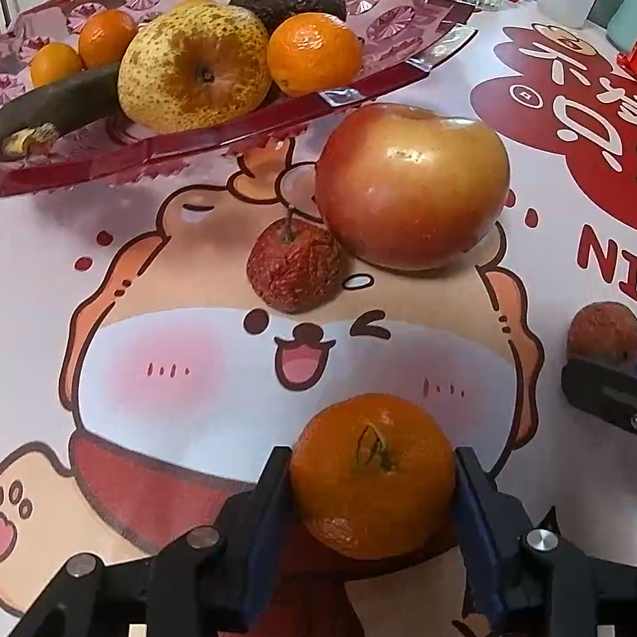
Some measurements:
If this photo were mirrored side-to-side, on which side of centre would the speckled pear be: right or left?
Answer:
right
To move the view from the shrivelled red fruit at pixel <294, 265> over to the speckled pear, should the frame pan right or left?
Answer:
left
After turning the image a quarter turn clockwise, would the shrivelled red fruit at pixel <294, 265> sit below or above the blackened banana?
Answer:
below
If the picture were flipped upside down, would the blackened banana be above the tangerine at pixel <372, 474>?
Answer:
no
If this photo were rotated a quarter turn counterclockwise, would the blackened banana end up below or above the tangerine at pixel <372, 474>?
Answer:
below
